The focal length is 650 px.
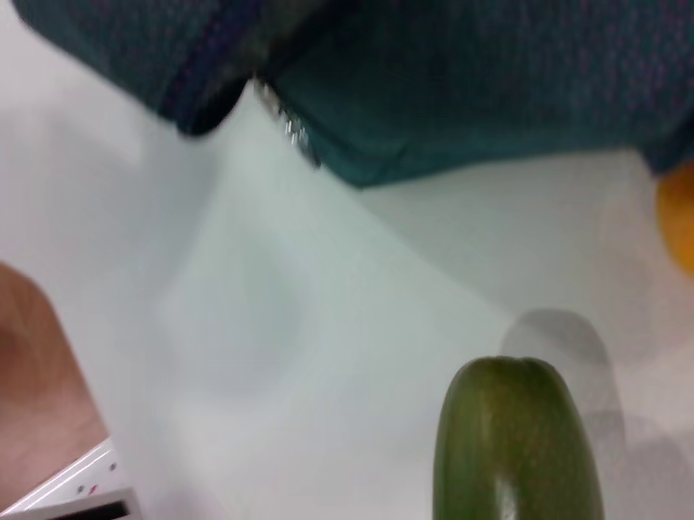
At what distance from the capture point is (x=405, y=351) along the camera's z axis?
0.272 metres

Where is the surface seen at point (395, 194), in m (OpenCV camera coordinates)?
(0.018, -0.029, 0.284)

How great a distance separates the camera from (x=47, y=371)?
1.039ft

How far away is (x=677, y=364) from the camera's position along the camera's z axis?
24.5 cm

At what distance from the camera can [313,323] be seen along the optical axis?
28.5cm

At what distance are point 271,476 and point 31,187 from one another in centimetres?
19.0

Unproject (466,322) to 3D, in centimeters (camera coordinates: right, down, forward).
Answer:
(4.6, 2.5, 26.7)

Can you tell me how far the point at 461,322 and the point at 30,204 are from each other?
224 millimetres

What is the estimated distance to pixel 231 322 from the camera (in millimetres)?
295

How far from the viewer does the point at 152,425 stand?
0.298 m

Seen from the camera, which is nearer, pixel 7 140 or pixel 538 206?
pixel 538 206

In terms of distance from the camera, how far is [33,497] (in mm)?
307

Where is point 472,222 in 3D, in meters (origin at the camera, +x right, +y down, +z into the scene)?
(0.049, -0.016, 0.273)

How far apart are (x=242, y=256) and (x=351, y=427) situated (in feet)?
0.298

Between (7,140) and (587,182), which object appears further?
(7,140)

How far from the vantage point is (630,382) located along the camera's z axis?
0.814 feet

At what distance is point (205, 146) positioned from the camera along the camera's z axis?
313 mm

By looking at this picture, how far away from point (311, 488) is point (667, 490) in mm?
136

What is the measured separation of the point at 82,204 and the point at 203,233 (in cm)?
6.9

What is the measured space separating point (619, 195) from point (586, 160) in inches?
0.76
